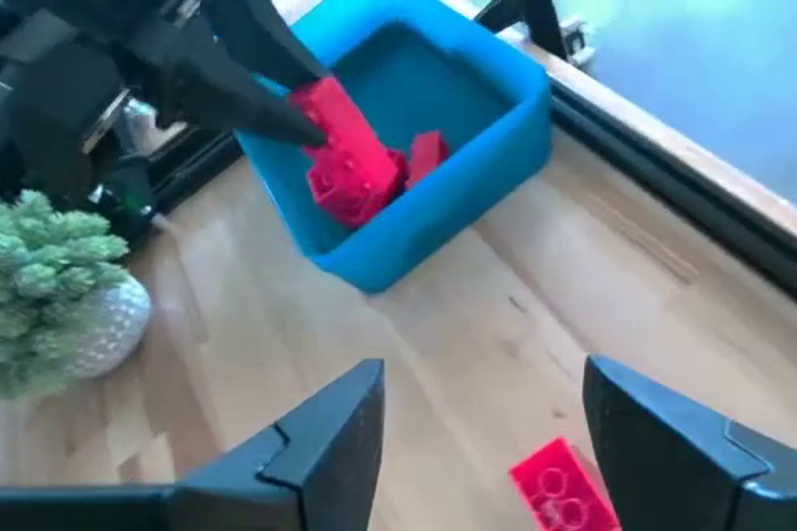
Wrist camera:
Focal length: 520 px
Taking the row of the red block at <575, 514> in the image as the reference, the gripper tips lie above it.
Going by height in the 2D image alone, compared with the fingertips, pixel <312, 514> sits lower.
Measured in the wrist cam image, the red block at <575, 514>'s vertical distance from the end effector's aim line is 12 cm down.
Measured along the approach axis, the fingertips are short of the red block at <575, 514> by 9 cm.
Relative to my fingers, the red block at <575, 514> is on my right.
